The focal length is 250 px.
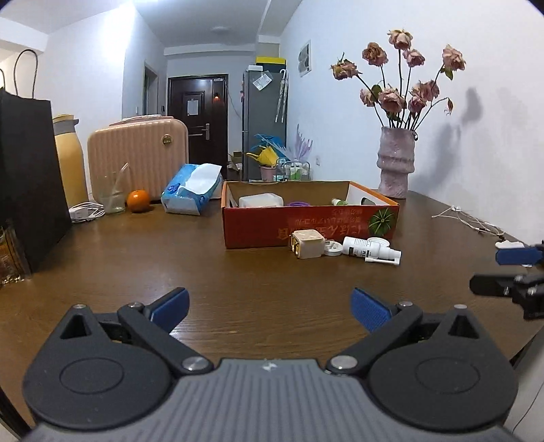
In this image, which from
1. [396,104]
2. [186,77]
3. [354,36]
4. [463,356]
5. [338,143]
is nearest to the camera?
[463,356]

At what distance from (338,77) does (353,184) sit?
0.983 feet

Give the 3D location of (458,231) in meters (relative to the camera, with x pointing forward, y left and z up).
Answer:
(0.506, -0.463, -0.011)

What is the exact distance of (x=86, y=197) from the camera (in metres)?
0.663

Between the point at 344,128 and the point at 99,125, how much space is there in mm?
2582

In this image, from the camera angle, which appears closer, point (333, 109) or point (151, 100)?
point (333, 109)

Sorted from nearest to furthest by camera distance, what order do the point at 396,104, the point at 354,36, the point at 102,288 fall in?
1. the point at 102,288
2. the point at 396,104
3. the point at 354,36

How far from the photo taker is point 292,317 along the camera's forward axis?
0.867 feet

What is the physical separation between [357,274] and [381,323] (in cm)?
26.0

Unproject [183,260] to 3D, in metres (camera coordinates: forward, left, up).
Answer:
(0.374, 0.135, -0.051)

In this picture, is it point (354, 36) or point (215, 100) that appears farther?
point (215, 100)

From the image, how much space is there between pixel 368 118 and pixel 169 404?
1.525 m

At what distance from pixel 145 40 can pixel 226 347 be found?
13.177ft

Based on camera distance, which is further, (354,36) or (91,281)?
(354,36)

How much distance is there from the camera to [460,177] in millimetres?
683

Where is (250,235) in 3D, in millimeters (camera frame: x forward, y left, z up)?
(412, 34, -14)

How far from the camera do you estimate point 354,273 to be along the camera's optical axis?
34.7cm

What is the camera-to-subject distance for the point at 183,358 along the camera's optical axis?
0.060 m

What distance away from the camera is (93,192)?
58.6 centimetres

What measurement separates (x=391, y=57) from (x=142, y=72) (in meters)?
3.257

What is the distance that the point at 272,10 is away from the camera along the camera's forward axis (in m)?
2.288

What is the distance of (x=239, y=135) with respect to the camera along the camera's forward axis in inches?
184.90

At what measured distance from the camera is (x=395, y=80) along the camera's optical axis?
964 millimetres
